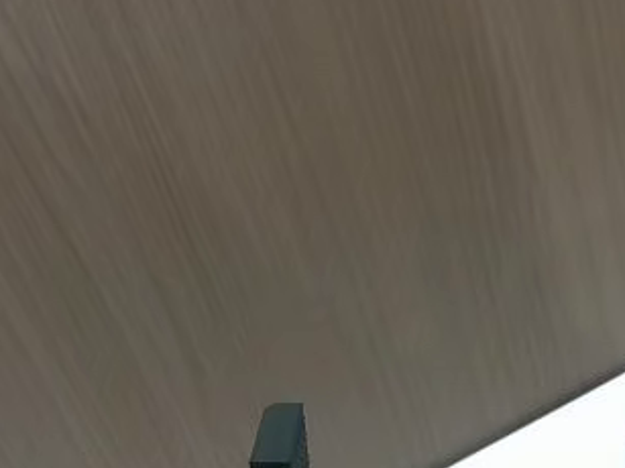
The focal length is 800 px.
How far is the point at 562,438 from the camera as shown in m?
0.468

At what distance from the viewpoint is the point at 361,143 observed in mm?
413

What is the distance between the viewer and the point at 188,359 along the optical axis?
419mm

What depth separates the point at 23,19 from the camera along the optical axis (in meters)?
0.356

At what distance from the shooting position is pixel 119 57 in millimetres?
371

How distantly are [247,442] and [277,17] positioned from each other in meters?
0.223

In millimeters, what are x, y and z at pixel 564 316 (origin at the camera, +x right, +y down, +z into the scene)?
(157, 51, 481)

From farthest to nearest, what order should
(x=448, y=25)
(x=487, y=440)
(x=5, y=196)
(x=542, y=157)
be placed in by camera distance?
(x=487, y=440)
(x=542, y=157)
(x=448, y=25)
(x=5, y=196)

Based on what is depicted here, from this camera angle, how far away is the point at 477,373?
47.3 cm

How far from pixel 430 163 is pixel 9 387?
0.233m

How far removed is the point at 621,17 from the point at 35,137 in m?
0.310

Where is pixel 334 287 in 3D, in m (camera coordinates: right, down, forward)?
(0.013, 0.029, 0.431)

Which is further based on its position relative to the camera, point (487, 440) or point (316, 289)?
point (487, 440)

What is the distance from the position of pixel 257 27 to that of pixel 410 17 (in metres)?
0.077

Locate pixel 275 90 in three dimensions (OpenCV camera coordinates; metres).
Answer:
(-0.016, -0.068, 0.393)

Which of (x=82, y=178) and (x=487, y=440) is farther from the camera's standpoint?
(x=487, y=440)

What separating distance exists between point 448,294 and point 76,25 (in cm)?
23.4

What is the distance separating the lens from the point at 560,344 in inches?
19.13

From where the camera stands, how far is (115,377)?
41.1 cm

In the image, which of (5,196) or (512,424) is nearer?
(5,196)

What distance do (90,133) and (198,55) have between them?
0.059 m

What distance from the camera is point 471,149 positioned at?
1.416 ft

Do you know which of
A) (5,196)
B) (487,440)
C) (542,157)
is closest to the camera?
(5,196)
